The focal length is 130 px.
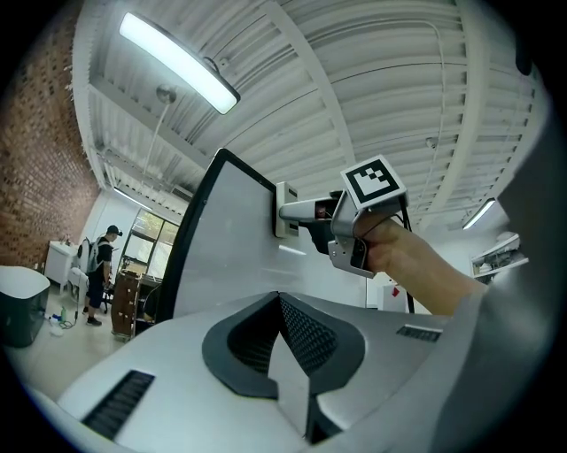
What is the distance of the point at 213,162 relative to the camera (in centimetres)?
19.8

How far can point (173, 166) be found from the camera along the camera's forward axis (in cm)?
193.7

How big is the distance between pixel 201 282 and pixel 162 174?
3268 millimetres

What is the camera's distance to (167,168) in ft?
6.51

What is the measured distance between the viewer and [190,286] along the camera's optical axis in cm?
13.9

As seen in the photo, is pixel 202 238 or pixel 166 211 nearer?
pixel 202 238

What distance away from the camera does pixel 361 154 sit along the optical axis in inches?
54.46

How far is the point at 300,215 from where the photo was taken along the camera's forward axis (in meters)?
0.22

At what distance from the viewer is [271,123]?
122.9cm

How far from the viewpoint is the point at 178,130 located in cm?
128.9

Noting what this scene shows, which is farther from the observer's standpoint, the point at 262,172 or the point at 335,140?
the point at 262,172

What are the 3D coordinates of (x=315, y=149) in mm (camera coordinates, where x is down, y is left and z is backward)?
(-847, -418, -1466)

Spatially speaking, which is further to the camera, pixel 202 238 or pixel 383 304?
pixel 383 304

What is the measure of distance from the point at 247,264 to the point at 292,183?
6.623ft

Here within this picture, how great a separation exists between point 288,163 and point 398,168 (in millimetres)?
1531

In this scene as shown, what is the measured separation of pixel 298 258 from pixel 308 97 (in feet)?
4.51

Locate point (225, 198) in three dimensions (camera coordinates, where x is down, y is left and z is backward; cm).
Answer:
(-3.5, 8.9, -20.5)
